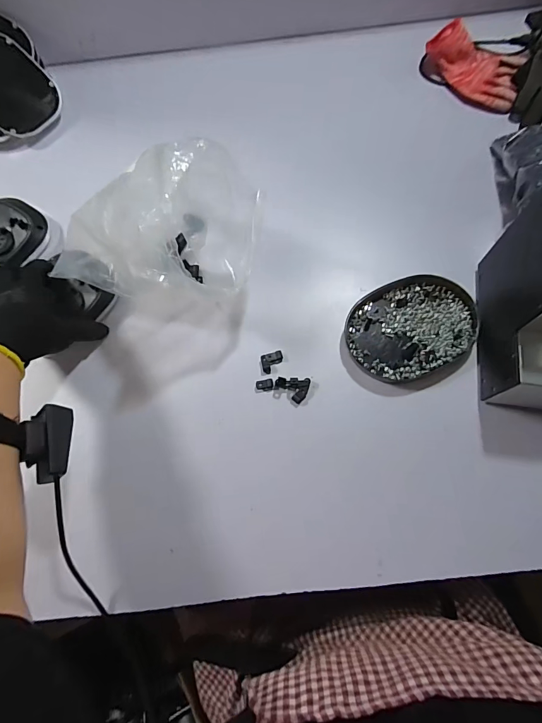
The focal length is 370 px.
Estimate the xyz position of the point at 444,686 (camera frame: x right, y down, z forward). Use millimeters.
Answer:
(109, 204, 234)

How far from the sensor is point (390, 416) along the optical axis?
1.423 feet

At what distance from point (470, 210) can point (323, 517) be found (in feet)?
1.654

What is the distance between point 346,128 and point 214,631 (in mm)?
868

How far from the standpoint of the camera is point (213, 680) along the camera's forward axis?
1.614ft

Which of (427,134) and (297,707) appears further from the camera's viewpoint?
(427,134)

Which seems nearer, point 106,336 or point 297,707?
point 297,707

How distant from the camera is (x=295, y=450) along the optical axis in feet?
1.402

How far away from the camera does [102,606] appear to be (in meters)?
0.375

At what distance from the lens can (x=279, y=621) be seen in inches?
19.17

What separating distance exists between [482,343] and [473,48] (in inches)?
18.25

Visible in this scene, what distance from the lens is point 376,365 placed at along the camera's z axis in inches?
17.44

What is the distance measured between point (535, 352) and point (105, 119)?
32.31 inches

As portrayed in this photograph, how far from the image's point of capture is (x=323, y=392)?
0.441 metres

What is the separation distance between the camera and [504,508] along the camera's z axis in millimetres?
395

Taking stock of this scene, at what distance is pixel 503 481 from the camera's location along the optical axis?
0.404 m

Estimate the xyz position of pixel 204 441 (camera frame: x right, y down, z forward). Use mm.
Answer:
(-76, 92, 427)

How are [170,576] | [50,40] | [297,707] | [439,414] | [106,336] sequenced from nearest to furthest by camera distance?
[297,707]
[170,576]
[439,414]
[106,336]
[50,40]

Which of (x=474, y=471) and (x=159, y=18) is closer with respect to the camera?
(x=474, y=471)

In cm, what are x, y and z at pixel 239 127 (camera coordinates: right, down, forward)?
(-6.7, -50.3, 80.4)

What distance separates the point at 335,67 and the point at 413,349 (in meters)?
0.581

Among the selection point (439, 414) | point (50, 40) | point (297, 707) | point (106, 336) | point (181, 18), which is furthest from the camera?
point (181, 18)

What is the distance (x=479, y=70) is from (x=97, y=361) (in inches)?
26.98
